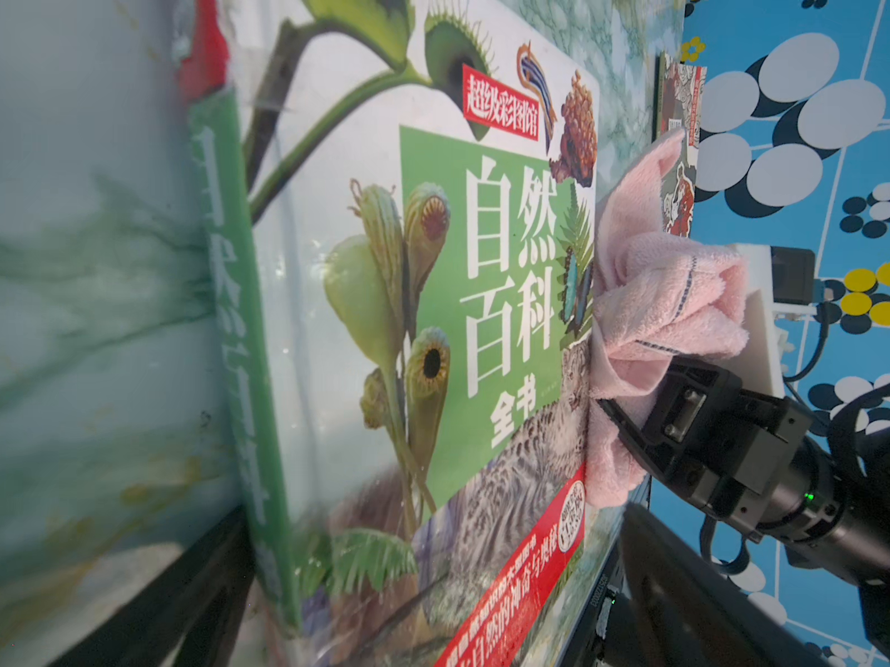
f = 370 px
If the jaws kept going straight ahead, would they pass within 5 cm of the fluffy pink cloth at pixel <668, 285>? no
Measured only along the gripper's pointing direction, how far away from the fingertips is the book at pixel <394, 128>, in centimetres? 3.9 cm
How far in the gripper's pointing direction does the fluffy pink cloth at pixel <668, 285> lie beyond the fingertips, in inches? 4.6 in
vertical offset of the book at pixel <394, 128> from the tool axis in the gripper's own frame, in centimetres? up by 8.5 cm
